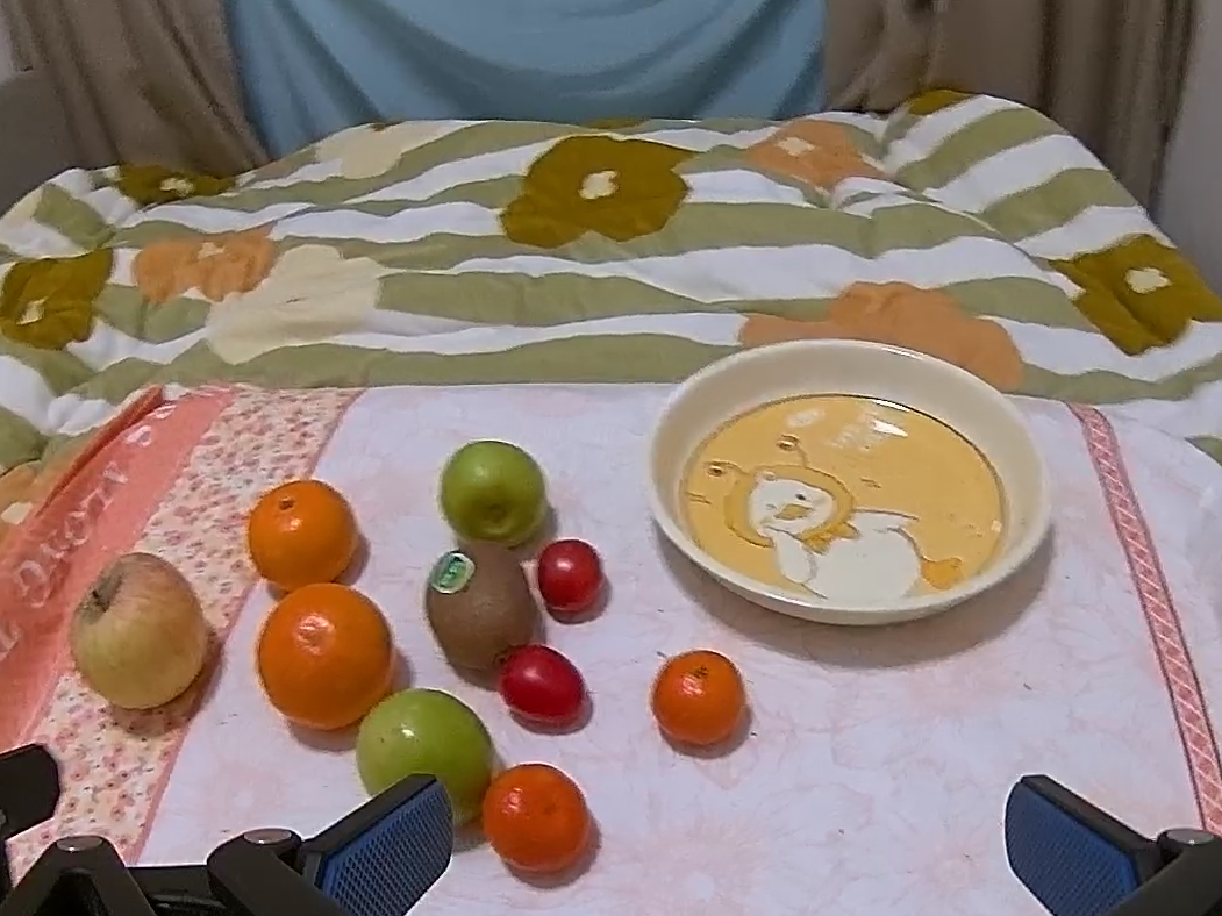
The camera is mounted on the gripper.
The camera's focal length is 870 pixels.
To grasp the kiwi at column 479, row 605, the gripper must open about 4.7cm.
